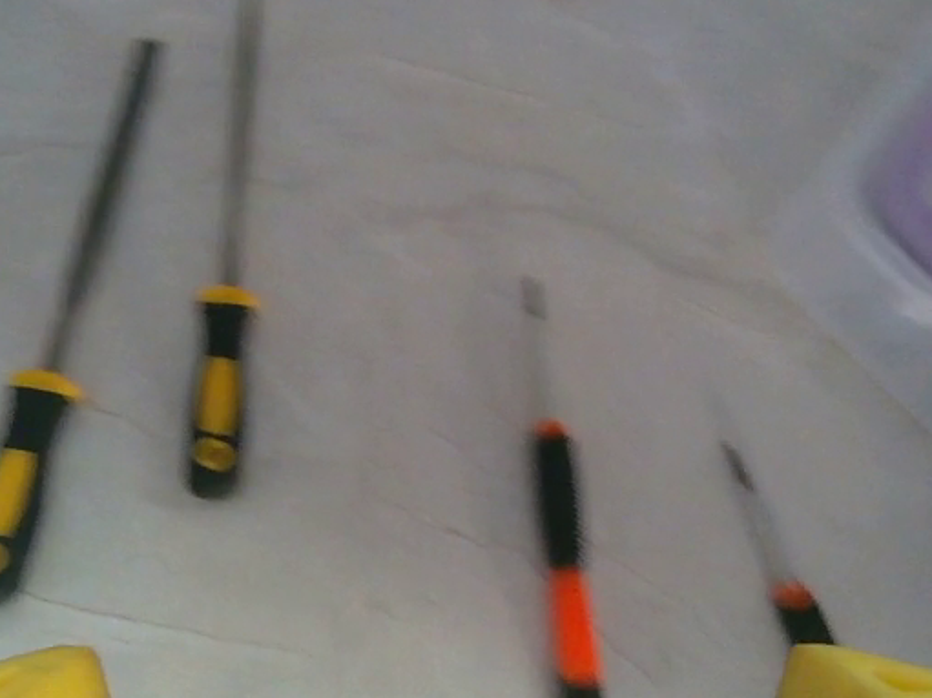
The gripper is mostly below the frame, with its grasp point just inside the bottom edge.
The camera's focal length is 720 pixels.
The orange-handled screwdriver at (x=564, y=576) lies ahead of the gripper tips, along the gripper axis, by 10.5 centimetres.
Relative to the gripper, the orange-handled screwdriver at (x=564, y=576) is on the right.
